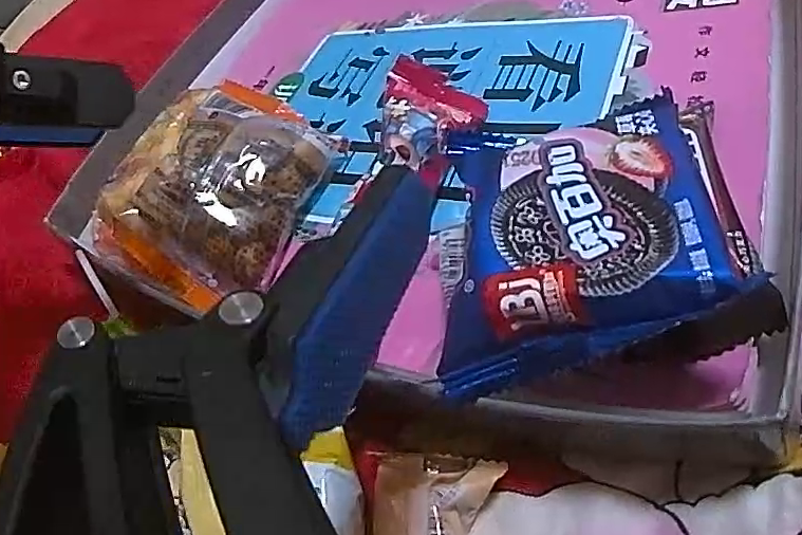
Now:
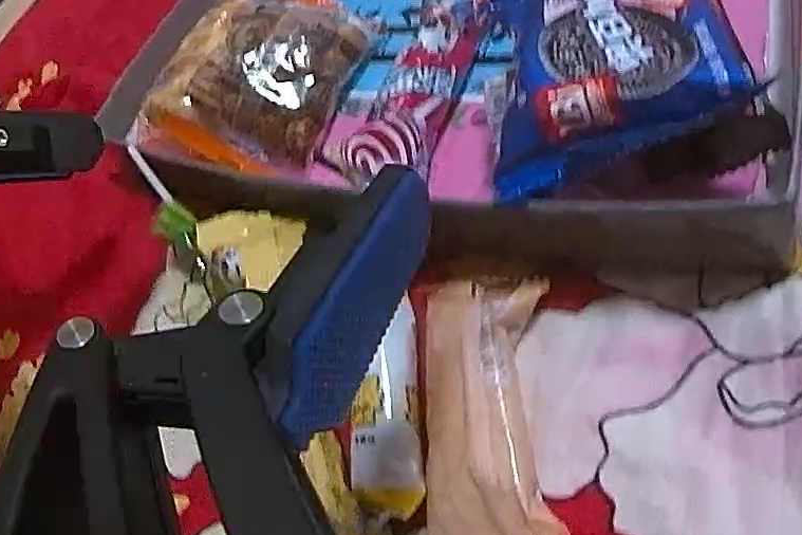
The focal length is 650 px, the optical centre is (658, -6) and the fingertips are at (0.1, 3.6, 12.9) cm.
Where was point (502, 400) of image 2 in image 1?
out of view
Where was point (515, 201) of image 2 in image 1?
[461, 396]
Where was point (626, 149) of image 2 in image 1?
[588, 354]
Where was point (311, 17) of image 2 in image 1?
[264, 131]
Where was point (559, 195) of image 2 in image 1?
[511, 394]
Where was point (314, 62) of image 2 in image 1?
[266, 182]
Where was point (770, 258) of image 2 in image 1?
[758, 456]
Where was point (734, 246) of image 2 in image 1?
[717, 445]
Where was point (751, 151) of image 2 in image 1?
[741, 336]
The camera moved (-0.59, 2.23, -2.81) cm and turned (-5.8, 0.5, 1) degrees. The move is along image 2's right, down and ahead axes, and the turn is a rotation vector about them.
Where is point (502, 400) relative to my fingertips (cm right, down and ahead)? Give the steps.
In image 1: out of view, so can't triangulate
Depth ≈ 12.6 cm
Right of the camera ≈ -3.6 cm
Down from the camera ≈ 9.4 cm
Offset = (right, down, depth) − fingertips = (-3.6, 9.4, 12.6) − (0.1, 3.6, 12.9) = (-3.7, 5.8, -0.3) cm
Between the fingers? no
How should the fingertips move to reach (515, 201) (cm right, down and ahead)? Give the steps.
In image 1: (461, 396)
Lens distortion: too large to triangulate
Depth ≈ 14.6 cm
Right of the camera ≈ -3.4 cm
Down from the camera ≈ 4.9 cm
Offset = (right, down, depth) − fingertips = (-3.4, 4.9, 14.6) − (0.1, 3.6, 12.9) = (-3.5, 1.3, 1.7) cm
Between the fingers? maybe
